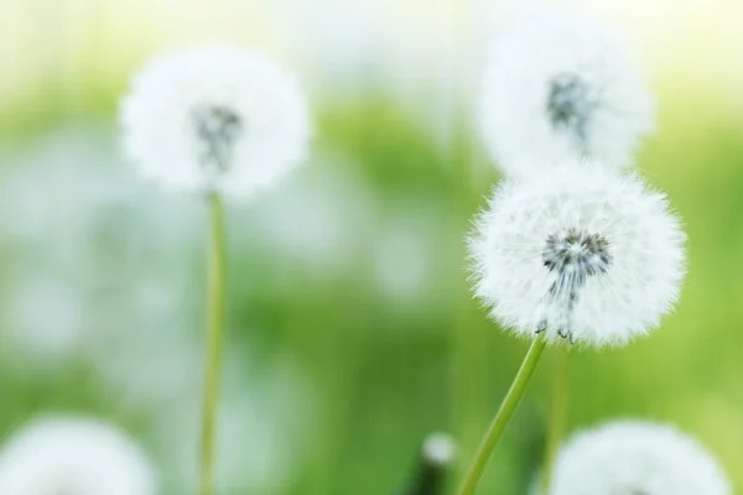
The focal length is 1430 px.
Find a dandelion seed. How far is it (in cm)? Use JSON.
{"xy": [578, 254], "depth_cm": 29.1}
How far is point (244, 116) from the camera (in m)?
0.366
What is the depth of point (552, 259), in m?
0.294
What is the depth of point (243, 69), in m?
0.373
